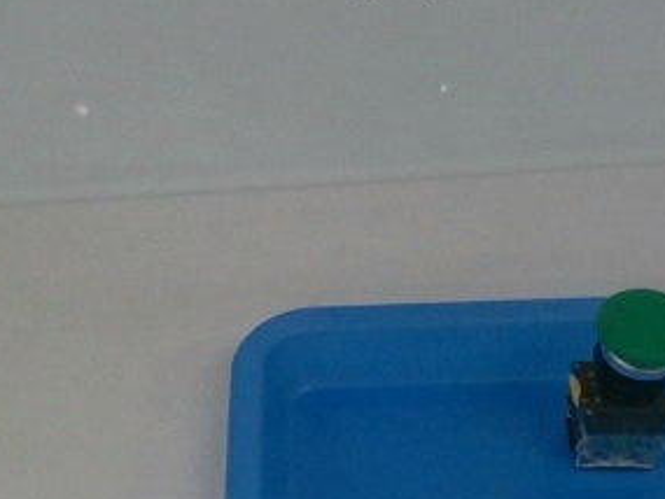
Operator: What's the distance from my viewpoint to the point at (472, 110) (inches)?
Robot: 21.4 in
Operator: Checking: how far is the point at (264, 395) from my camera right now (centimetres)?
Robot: 38.6 cm
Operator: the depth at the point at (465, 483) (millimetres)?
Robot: 382 mm
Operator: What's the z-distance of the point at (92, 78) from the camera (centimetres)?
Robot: 52.3 cm
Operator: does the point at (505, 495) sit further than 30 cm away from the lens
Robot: Yes
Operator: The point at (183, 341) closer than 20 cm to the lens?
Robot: No
